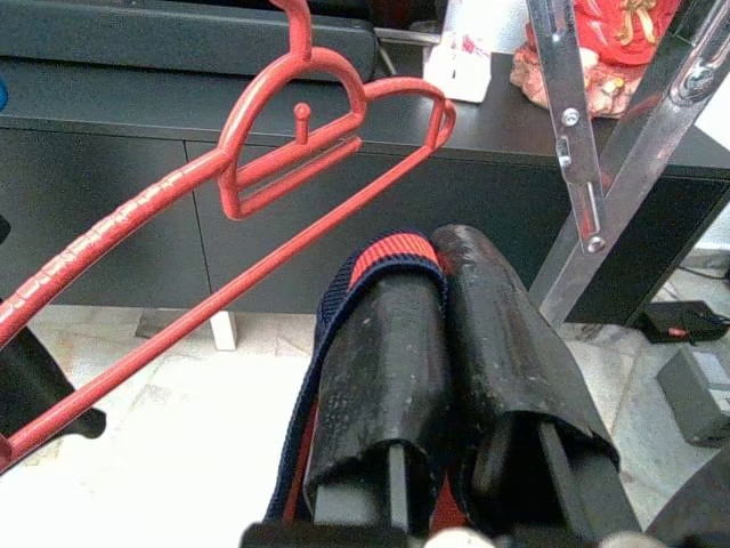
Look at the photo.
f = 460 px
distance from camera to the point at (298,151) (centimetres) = 22.2
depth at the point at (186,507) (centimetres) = 75.2
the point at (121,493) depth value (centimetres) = 75.9
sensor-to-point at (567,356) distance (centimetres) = 6.5
